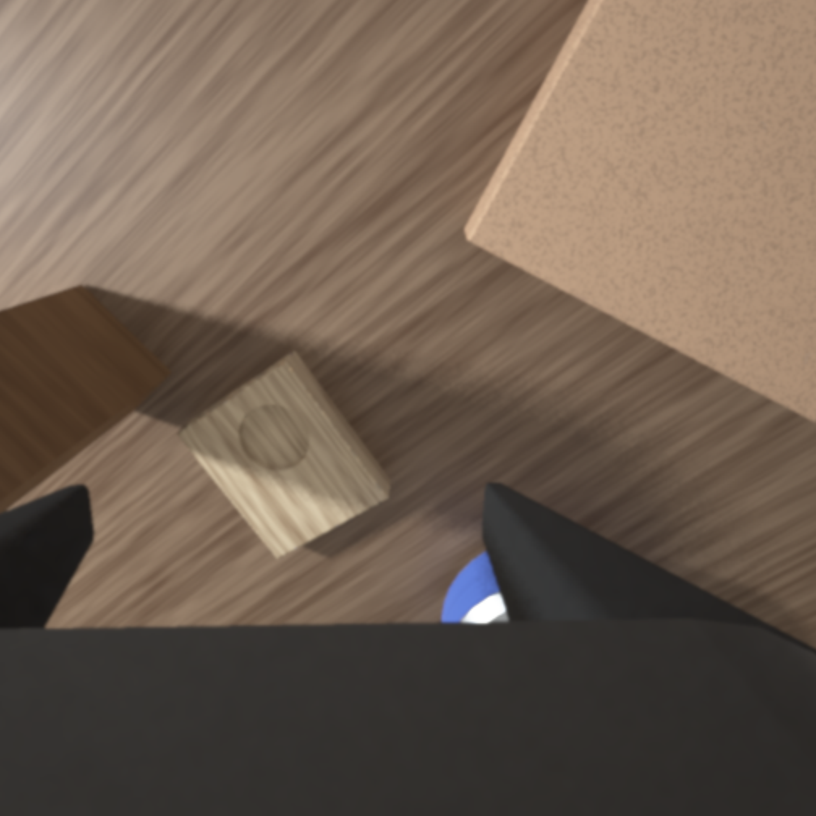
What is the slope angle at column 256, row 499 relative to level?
0 degrees

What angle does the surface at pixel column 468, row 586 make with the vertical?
0 degrees

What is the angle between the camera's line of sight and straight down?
23 degrees

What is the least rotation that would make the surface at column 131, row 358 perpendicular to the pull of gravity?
90 degrees

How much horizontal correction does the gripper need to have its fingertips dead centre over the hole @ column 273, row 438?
4 cm

